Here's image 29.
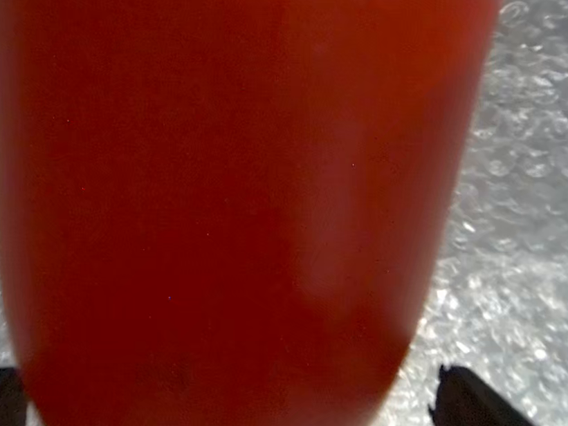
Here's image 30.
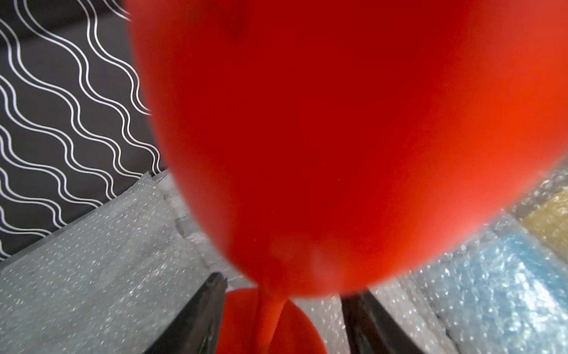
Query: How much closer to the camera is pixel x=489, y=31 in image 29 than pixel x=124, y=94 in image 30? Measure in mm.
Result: 169 millimeters
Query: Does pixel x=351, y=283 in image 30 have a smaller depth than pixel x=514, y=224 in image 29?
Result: yes
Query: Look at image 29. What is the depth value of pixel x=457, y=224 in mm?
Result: 143 millimeters
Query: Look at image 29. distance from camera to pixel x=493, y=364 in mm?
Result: 157 millimeters
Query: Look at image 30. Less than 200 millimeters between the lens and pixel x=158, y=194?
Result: no
